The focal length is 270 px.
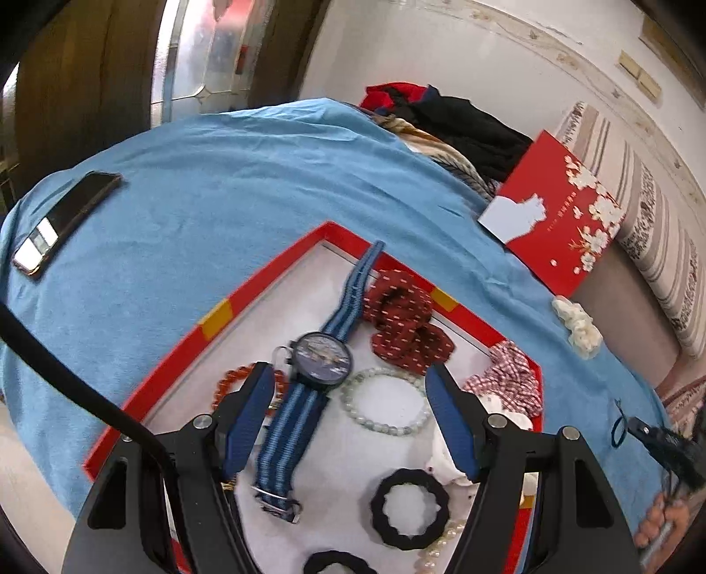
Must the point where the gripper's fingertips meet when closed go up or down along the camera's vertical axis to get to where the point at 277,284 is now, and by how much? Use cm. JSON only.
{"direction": "up", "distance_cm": 4.4}

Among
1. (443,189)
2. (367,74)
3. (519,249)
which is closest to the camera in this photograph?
(519,249)

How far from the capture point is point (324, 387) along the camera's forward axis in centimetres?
15.4

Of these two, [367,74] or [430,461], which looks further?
[367,74]

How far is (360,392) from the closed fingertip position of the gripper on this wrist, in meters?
0.052

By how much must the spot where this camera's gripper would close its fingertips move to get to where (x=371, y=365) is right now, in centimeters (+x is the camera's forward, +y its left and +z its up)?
(5.9, -1.5, -1.5)

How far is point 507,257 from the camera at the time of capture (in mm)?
407

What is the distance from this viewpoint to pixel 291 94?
815 mm

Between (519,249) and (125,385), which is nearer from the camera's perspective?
(125,385)

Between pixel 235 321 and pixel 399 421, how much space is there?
0.131m

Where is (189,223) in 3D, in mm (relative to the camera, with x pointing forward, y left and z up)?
(216, 151, 68)

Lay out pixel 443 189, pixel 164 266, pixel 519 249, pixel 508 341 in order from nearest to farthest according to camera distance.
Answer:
1. pixel 164 266
2. pixel 508 341
3. pixel 519 249
4. pixel 443 189

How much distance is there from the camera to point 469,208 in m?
0.458

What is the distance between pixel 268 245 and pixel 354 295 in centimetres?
9.2

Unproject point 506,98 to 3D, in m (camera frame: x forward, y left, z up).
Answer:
(0.542, -0.461, 0.584)

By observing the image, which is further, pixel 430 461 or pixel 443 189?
pixel 443 189

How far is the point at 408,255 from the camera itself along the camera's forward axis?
29.2 cm

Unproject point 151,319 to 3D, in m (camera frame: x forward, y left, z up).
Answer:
(0.152, 0.139, -0.017)

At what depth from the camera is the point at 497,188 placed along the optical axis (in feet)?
1.728

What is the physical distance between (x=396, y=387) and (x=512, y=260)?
0.351 m

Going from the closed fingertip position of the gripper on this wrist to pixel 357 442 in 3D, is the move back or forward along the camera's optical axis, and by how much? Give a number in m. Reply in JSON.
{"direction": "forward", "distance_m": 0.020}

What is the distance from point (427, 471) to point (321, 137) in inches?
20.03

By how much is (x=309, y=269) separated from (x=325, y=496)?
0.571ft

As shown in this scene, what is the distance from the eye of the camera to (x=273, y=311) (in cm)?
19.1

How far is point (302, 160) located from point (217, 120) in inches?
7.83

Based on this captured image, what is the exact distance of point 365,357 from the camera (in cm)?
19.1

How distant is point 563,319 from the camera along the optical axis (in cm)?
34.4
